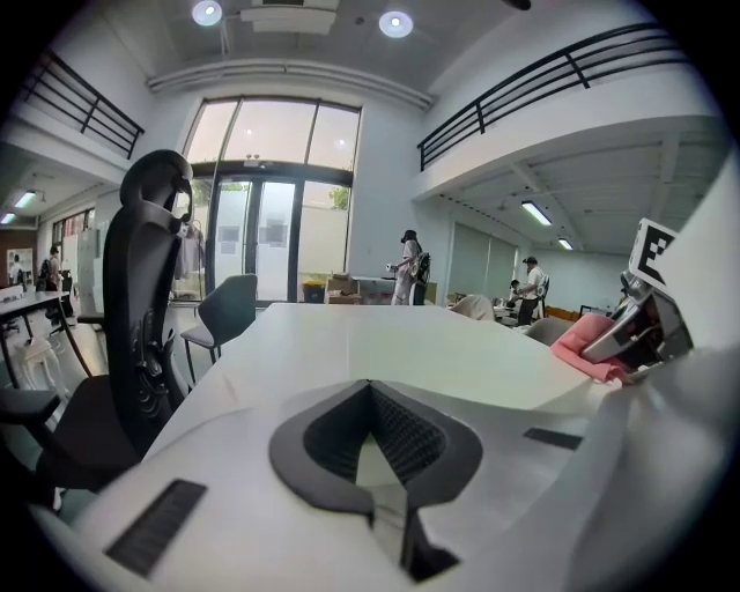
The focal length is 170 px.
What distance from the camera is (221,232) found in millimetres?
2485

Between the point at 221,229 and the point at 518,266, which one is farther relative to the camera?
the point at 518,266

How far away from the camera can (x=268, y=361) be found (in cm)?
23.8

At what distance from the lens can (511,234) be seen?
4.457 meters

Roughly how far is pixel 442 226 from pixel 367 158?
2.133 m

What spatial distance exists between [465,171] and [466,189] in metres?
1.058

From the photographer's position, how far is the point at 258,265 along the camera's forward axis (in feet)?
9.340

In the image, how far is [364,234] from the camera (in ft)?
10.299

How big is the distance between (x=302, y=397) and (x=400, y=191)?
12.428ft

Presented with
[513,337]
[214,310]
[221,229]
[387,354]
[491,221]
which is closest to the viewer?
[387,354]

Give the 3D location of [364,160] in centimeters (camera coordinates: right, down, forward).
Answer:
(-6.5, -260.0, 287.3)

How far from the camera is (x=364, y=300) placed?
2.765 meters

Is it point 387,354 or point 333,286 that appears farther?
point 333,286

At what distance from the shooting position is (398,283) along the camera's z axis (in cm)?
238.4

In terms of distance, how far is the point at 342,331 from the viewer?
398 mm

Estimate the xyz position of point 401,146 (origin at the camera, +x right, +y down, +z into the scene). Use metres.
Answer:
(0.704, -3.133, 2.986)

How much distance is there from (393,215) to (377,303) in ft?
5.816

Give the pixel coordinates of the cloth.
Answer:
(570, 346)
